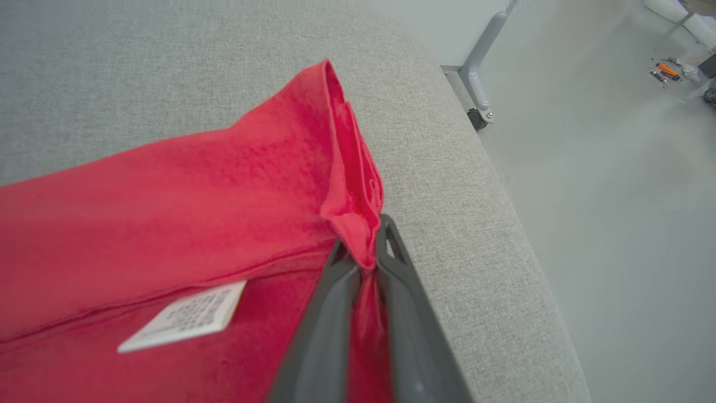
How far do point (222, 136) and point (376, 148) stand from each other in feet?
0.341

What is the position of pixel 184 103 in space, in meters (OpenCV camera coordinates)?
(-0.115, -0.065, 0.182)

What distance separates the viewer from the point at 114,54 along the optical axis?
0.186 m

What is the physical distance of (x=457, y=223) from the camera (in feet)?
0.655

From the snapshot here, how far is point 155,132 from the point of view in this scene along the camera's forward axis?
16.7cm

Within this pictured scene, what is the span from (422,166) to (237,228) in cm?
14.0

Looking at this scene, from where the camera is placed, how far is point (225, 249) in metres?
0.129

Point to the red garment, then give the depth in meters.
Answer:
(167, 196), 0.137 meters

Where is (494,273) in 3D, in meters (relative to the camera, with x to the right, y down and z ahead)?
(0.096, 0.051, 0.192)

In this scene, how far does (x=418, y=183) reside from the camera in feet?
0.672

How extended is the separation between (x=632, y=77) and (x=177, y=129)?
5.959 feet

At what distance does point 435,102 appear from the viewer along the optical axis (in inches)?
10.44

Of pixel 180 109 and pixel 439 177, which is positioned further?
pixel 439 177

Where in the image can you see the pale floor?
(615, 196)

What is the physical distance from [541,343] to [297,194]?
7.40 inches

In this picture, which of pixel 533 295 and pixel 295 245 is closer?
pixel 295 245

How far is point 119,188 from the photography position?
0.135 m

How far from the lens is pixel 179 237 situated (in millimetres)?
127

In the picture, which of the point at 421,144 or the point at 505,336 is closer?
the point at 505,336
